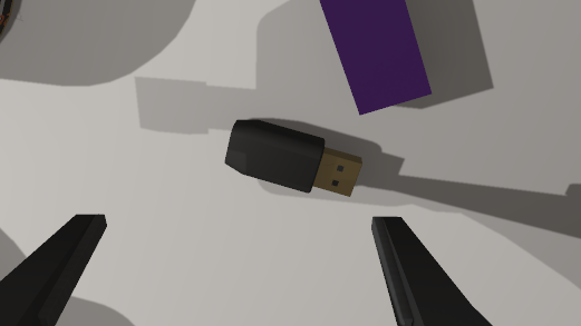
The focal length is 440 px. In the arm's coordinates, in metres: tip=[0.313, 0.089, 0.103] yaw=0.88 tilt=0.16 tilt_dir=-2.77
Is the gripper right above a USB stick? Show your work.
USB stick: at (290, 158)
Spot straight below the gripper: (257, 169)
Error right in the picture ≈ 0.009 m
Error up in the picture ≈ 0.005 m
Picture right, in the arm's axes = (cos(yaw), sin(yaw)) = (cos(0.88), sin(0.88)) = (0.637, 0.771)
Picture up, in the arm's axes = (-sin(yaw), cos(yaw)) = (-0.771, 0.637)
Move = error right × picture right + error up × picture up = 0.009 × (0.637, 0.771) + 0.005 × (-0.771, 0.637) = (0.002, 0.010) m
Target = tip + move = (0.313, 0.089) + (0.002, 0.010) = (0.315, 0.099) m
Length of the move = √(0.002² + 0.010²) = 0.010 m
Lined up (within 0.02 m)? 0.010 < 0.02, so yes
